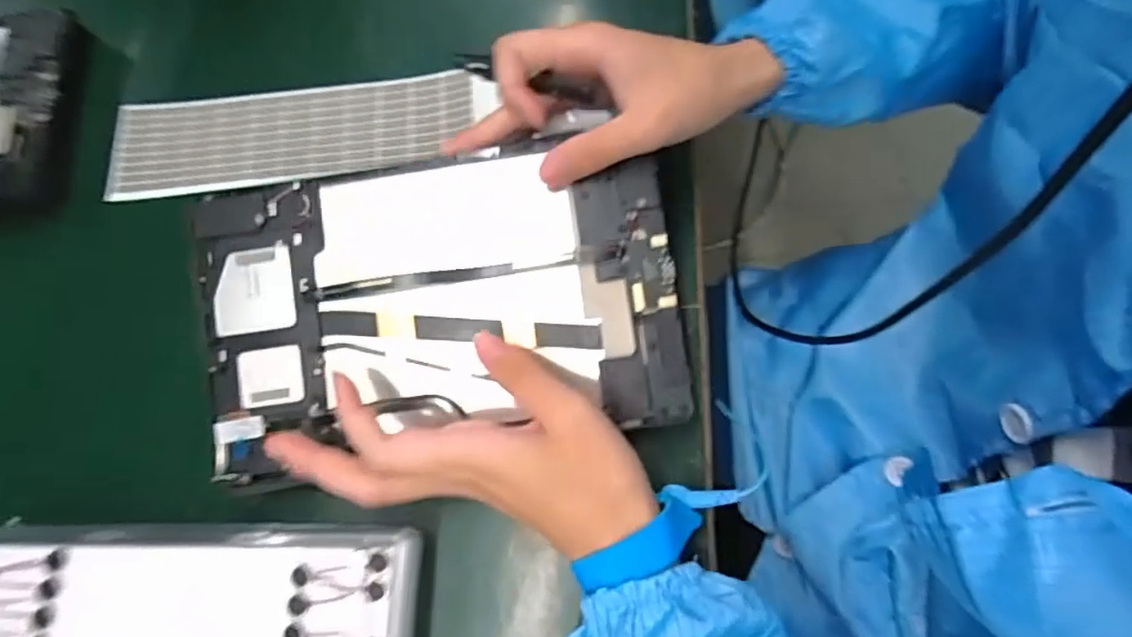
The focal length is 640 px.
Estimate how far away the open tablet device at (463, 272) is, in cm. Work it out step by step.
Edge pixels: (208, 348), (675, 272)
True span ≈ 23.8 cm
Apparent span = √((675 - 208)² + (348 - 272)²) = 473 px
Distance from the camera = focal length · true span / apparent span = 640 · 23.8 / 473 = 32.2 cm
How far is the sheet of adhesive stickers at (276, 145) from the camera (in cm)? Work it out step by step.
Edge pixels: (111, 150), (496, 107)
True span ≈ 24.6 cm
Apparent span = √((496 - 111)² + (150 - 107)²) = 387 px
Distance from the camera = focal length · true span / apparent span = 640 · 24.6 / 387 = 40.7 cm
